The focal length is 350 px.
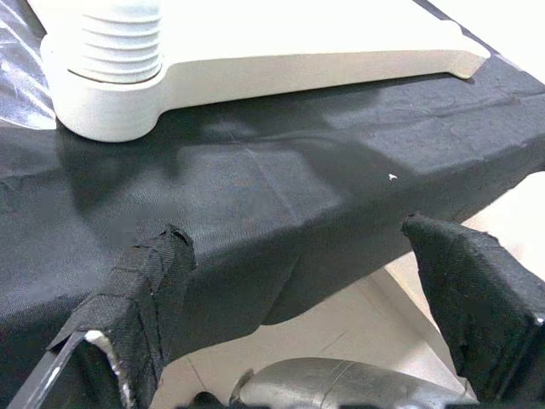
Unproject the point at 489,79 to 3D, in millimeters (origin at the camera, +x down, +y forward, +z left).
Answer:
(-156, 432, -266)

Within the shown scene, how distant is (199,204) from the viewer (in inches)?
6.98

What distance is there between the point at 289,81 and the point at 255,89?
0.032 metres

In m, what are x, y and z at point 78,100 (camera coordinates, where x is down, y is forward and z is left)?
(-0.049, 0.162, 0.093)

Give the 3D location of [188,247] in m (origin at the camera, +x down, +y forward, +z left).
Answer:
(0.013, 0.101, 0.026)

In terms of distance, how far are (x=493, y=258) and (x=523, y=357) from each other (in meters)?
0.019

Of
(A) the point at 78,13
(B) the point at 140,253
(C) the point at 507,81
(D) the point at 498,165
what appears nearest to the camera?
(B) the point at 140,253

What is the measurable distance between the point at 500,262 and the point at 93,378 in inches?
3.20

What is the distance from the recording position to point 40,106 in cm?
17.6

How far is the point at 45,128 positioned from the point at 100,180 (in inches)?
1.60

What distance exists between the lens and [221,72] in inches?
8.68

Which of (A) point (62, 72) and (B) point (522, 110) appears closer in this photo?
(A) point (62, 72)

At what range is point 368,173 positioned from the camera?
0.785 ft

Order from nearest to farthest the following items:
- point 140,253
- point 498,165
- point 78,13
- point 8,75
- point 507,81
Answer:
1. point 140,253
2. point 78,13
3. point 8,75
4. point 498,165
5. point 507,81

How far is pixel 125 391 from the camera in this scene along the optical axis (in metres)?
0.066

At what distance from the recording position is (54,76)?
0.511 feet

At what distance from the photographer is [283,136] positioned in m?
0.233

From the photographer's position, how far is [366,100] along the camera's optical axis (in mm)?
302

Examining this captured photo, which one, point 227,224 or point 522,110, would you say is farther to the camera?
point 522,110

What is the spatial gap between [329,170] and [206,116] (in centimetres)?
8.6

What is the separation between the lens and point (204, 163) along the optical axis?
195mm

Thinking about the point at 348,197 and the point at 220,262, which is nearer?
the point at 220,262
